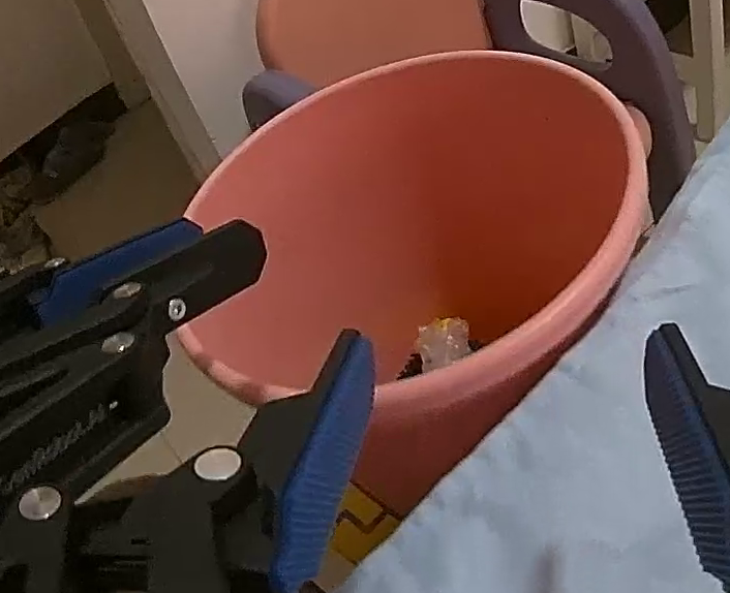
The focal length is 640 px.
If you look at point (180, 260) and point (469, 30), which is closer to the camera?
point (180, 260)

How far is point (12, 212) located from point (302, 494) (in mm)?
1781

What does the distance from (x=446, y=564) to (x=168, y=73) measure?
0.69m

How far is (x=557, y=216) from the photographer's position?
0.33 metres

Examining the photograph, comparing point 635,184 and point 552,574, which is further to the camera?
point 635,184

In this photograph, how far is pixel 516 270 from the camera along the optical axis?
1.270 ft

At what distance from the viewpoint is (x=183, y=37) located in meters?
0.68

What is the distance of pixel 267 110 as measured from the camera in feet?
1.99

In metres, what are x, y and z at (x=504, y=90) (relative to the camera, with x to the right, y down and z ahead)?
(0.072, -0.109, 0.317)

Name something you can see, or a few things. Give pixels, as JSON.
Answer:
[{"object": "small clear scrap", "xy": [443, 343]}]

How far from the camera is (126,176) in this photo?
1.53 meters

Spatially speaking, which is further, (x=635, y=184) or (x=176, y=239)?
(x=635, y=184)

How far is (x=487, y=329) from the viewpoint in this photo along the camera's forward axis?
1.427 ft

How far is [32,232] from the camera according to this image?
1.39 m

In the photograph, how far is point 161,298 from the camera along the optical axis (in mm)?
146

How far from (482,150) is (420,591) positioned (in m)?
0.24

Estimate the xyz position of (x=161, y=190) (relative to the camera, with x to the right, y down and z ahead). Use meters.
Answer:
(-0.478, -0.225, 1.412)

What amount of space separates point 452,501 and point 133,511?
0.442 feet
